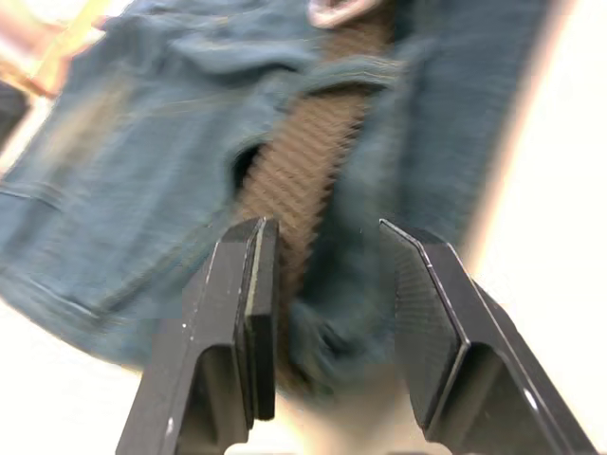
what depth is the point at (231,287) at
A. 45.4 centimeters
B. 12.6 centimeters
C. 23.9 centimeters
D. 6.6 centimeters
D
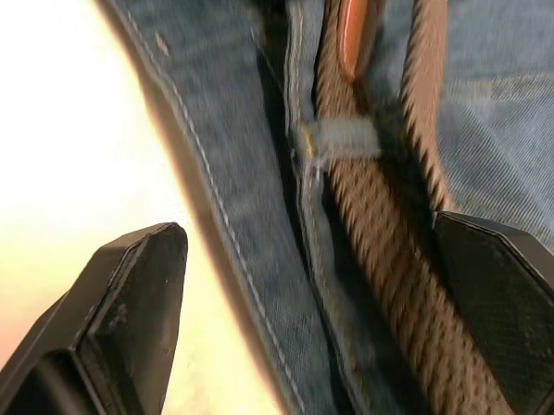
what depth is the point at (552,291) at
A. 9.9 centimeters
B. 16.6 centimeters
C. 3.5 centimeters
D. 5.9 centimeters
D
